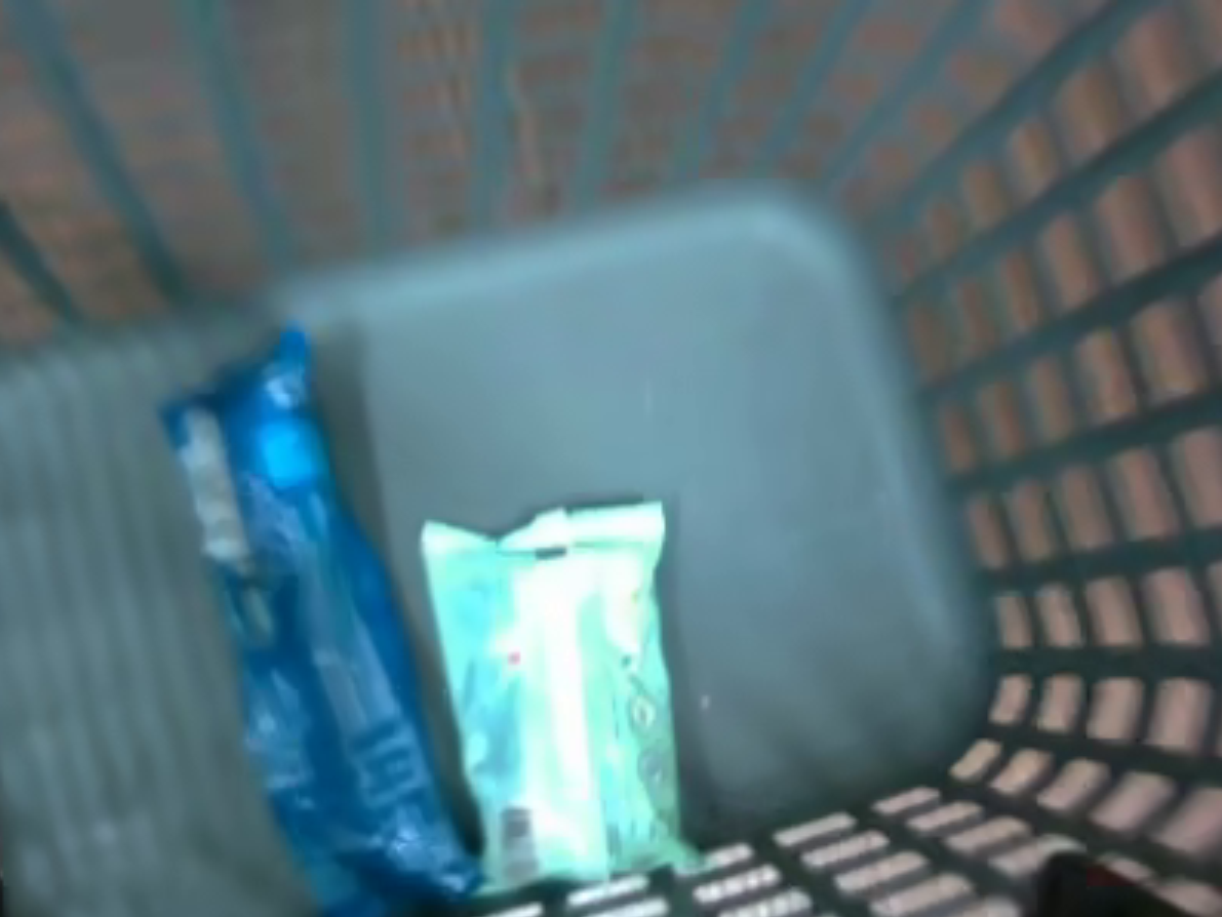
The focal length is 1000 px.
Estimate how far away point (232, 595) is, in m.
0.334
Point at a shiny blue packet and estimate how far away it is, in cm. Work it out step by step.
Pixel: (293, 644)
Opposite edges: (241, 658), (394, 611)
Size in the image = sqrt((394 - 241)^2 + (658 - 611)^2) = 160 px
Physical size: about 5.3 cm
Depth = focal length * physical size / size in the image = 1000 * 5.3 / 160 = 33.1 cm
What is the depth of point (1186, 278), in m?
0.251
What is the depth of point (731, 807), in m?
0.357
